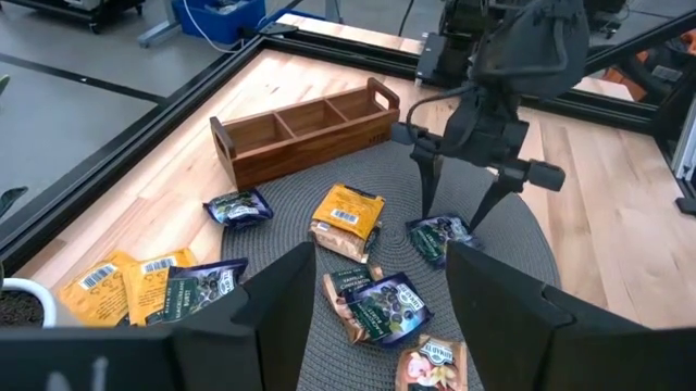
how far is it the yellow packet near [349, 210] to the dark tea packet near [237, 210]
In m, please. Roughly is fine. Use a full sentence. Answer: The real-world distance between the yellow packet near [349, 210] and the dark tea packet near [237, 210] is approximately 0.12 m.
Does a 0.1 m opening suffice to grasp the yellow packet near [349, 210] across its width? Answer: Yes.
